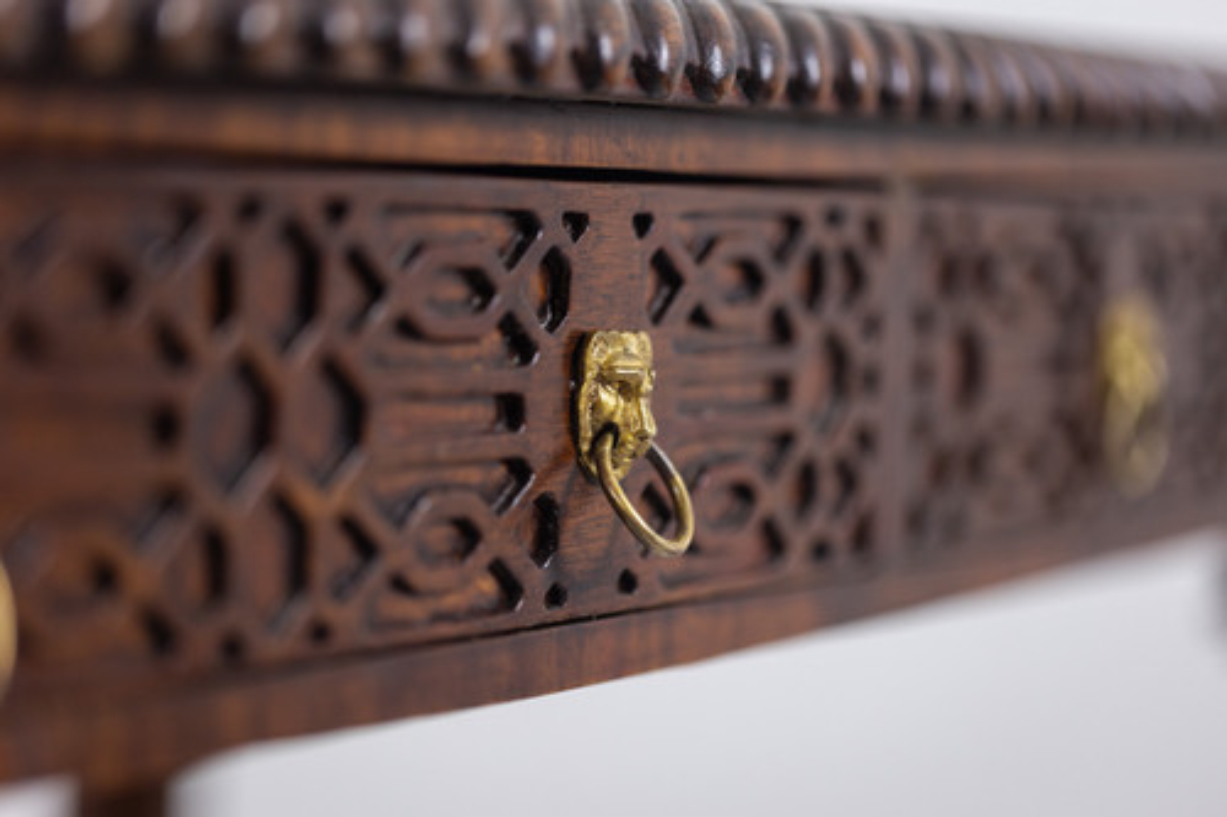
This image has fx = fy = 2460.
Figure out the length of the brass hardware @ column 626, row 430.
Roughly 5.3 cm
Range to the brass hardware @ column 626, row 430?
Roughly 56.7 cm
